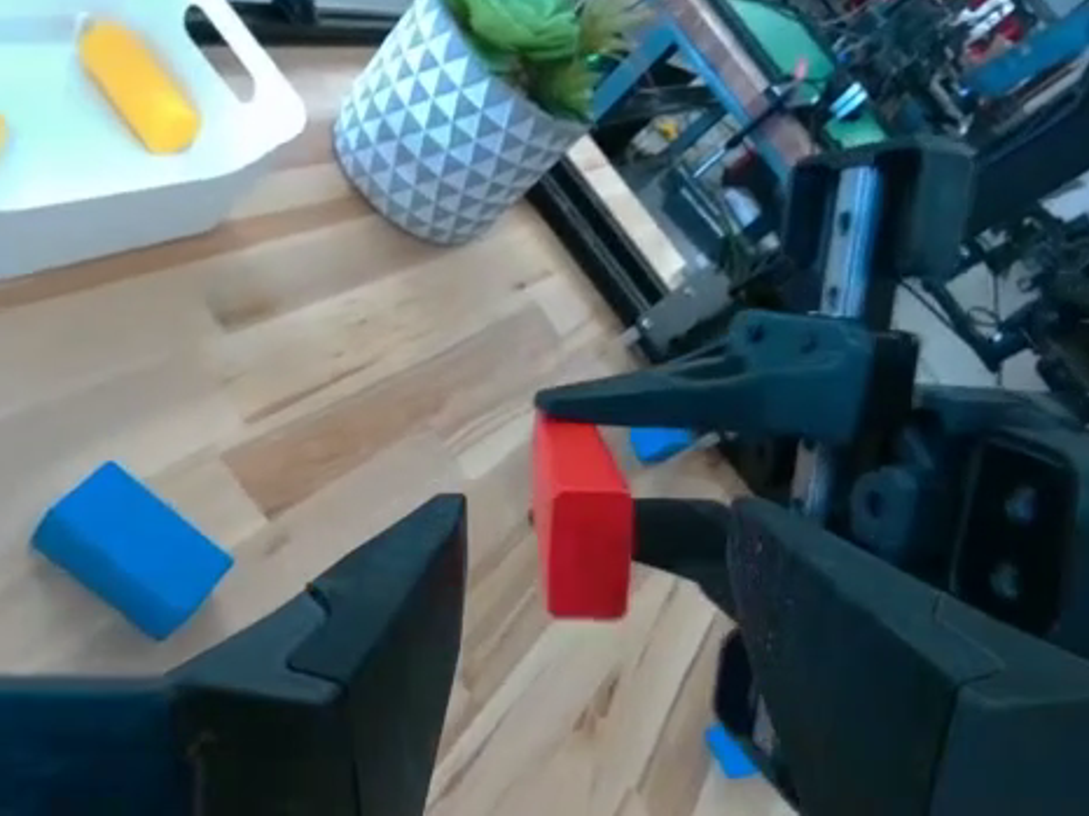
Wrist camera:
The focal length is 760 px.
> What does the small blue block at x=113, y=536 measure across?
About 0.038 m
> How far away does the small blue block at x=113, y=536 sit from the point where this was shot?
About 0.270 m
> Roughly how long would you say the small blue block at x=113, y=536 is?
About 0.061 m
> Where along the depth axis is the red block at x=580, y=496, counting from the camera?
About 0.166 m
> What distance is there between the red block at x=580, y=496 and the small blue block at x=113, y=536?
About 0.195 m
